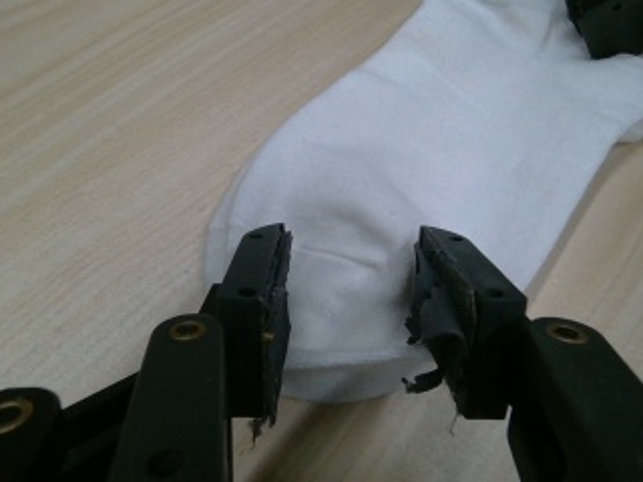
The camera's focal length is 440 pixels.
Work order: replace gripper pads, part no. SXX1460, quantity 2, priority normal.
farther from camera: the spot at pixel 469,400 or the spot at pixel 372,286? Use a full sentence.
Comparing the spot at pixel 469,400 with the spot at pixel 372,286, the object at greater depth is the spot at pixel 372,286.
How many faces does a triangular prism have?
A triangular prism has five faces.
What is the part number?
The part number is SXX1460.
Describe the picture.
A black gripper with worn, torn padding is positioned over a white sock lying on a light wood-grain surface, with another dark object at the top right.
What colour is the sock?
White.
Distance of the sock at 453,131 from camera < 0.26 m?
Yes.
How far back from the lens is the spot at pixel 240,215? Use a full sentence.
From the viewpoint of this photo, the spot at pixel 240,215 is 0.107 m away.
Where along the depth axis is the spot at pixel 523,442, counting from the camera? Tell me briefly.
The depth of the spot at pixel 523,442 is 0.068 m.
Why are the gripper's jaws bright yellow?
The gripper's jaws are actually black, not bright yellow.
